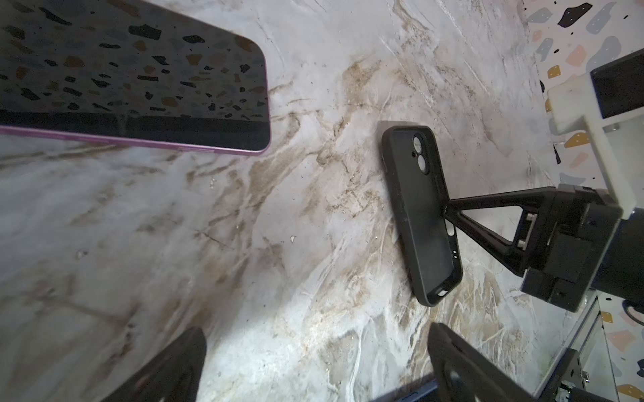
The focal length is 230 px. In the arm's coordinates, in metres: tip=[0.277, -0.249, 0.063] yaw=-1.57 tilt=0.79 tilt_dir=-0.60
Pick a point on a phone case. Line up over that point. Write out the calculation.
Phone case: at (419, 209)
Going straight down, the gripper lands at: (270, 312)
Error right in the picture: about 0.140 m
Error up in the picture: about 0.071 m
Picture right, in the arm's axes = (cos(yaw), sin(yaw)) = (cos(-1.57), sin(-1.57)) = (0.001, -1.000)
Picture up, in the arm's axes = (-sin(yaw), cos(yaw)) = (1.000, 0.001)
Move = error right * picture right + error up * picture up = 0.140 * (0.001, -1.000) + 0.071 * (1.000, 0.001) = (0.071, -0.140) m
Goal = tip + move = (0.277, -0.249) + (0.071, -0.140) = (0.348, -0.389) m
Distance to move = sqrt(0.071^2 + (-0.140)^2) = 0.157 m
Lined up before the move (within 0.02 m)? 0.157 >= 0.02, so no
